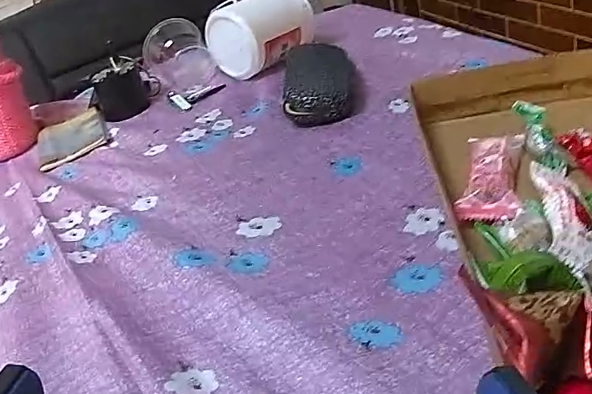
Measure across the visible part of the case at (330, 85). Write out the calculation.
Physical span ≈ 7.0 cm
Edge pixels: (282, 85), (361, 85)
Span in pixels = 361 - 282 = 79 px
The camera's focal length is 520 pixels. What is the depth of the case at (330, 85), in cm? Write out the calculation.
Distance from the camera = focal length · physical span / span in pixels = 520 · 7.0 / 79 = 46.1 cm
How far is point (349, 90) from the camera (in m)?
0.430
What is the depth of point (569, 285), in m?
0.194
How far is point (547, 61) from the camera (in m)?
0.347
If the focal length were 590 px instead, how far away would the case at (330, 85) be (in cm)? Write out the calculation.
Distance from the camera = focal length · physical span / span in pixels = 590 · 7.0 / 79 = 52.3 cm
